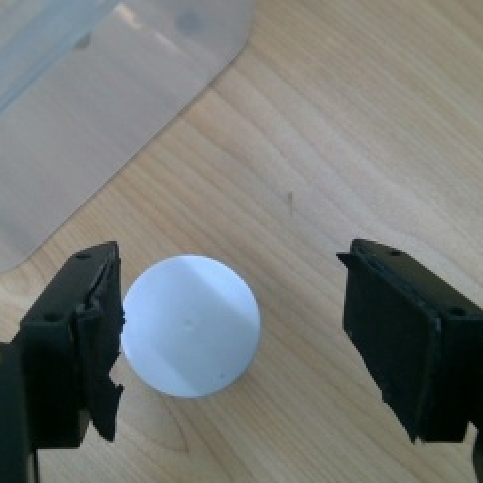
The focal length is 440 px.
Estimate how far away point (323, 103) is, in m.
0.191
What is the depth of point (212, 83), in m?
0.193
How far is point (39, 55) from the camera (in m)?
0.094
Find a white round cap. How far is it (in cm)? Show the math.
Pixel: (190, 325)
Edges: (191, 254), (191, 397)
Size in pixels = 397 - 254 = 143 px
Physical size ≈ 4.0 cm
Distance = focal length × physical size / size in pixels = 440 × 4.0 / 143 = 12.3 cm
